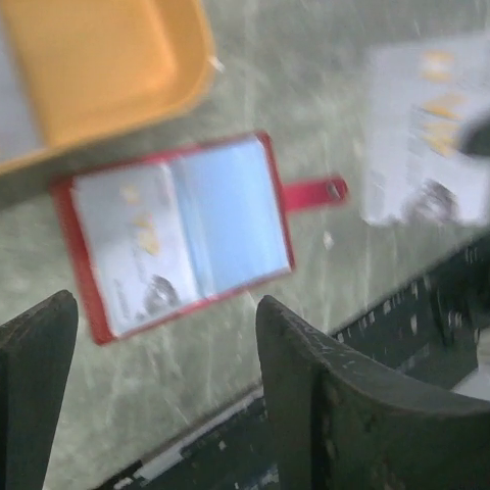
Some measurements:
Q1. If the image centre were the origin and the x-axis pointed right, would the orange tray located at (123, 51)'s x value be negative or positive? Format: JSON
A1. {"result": "negative"}

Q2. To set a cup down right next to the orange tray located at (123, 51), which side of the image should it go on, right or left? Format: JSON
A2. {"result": "left"}

